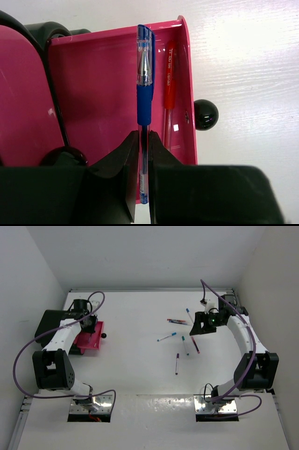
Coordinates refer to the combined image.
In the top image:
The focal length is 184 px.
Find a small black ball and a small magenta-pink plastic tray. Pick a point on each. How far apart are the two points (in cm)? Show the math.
Small black ball: pixel (206, 114), depth ~ 16.9 cm
Small magenta-pink plastic tray: pixel (94, 84), depth ~ 17.7 cm
Difference in the image plane ~ 11.0 cm
Depth difference = 17.7 - 16.9 = 0.8 cm
Total distance = sqrt(difference in the image plane**2 + depth difference**2) = sqrt(11.0**2 + 0.8**2) = 11.0 cm
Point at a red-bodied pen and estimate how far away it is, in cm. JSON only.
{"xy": [169, 89], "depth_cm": 17.5}
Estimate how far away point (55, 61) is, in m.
0.161
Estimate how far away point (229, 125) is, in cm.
25.8
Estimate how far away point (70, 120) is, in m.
0.189
